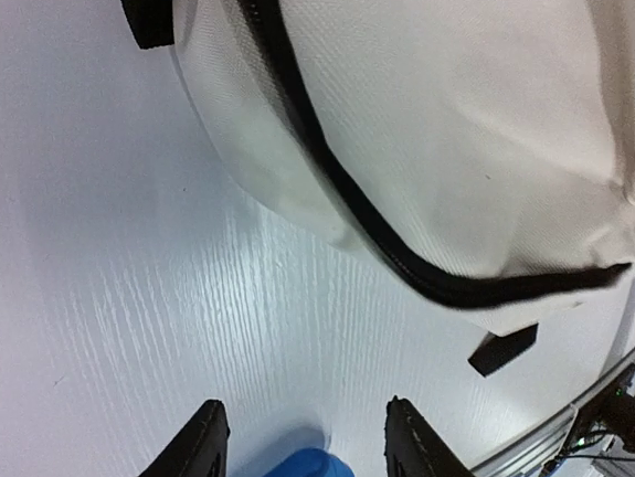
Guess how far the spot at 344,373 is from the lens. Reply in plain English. The depth of the spot at 344,373 is 20.7 cm.
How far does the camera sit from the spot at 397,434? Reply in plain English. The distance between the lens and the spot at 397,434 is 8.4 cm.
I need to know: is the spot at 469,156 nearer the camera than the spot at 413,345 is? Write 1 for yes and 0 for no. 1
